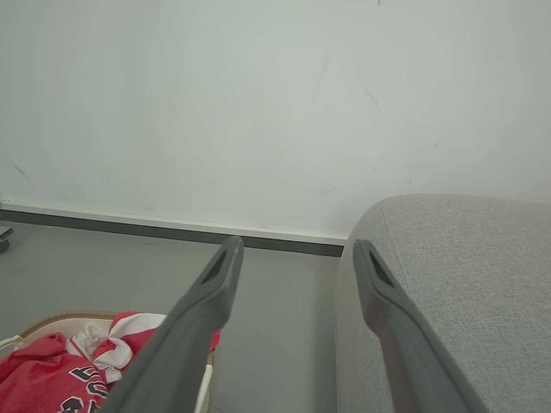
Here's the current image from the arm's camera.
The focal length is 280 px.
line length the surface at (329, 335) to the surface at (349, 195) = 33.6 cm
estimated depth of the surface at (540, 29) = 45.7 cm
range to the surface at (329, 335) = 57.4 cm
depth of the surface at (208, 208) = 77.3 cm
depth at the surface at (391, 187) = 66.1 cm
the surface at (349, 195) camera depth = 69.1 cm
